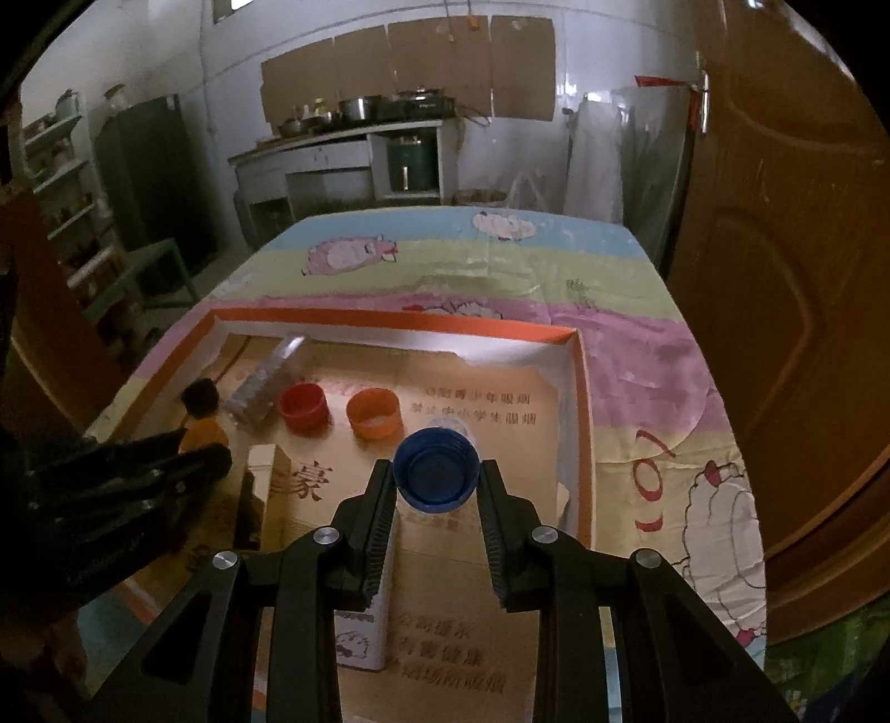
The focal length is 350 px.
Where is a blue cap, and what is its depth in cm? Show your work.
Position in the image: (437, 470)
Endpoints: (392, 470), (479, 470)
Size in the image = 479 − 392 = 87 px
Real size ≈ 2.9 cm
Distance = focal length × real size / size in the image = 350 × 2.9 / 87 = 11.7 cm
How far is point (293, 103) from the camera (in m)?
1.475
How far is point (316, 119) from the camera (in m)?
1.241
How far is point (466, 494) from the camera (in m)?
0.110
